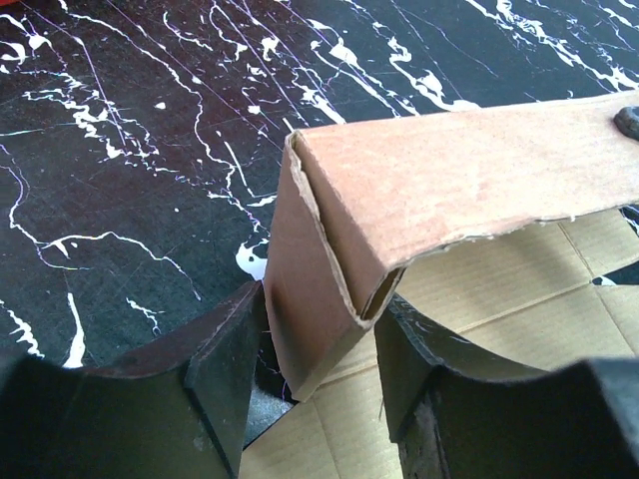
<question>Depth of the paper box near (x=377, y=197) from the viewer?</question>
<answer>8.3 centimetres.</answer>
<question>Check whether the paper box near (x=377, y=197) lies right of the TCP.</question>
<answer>Yes.</answer>
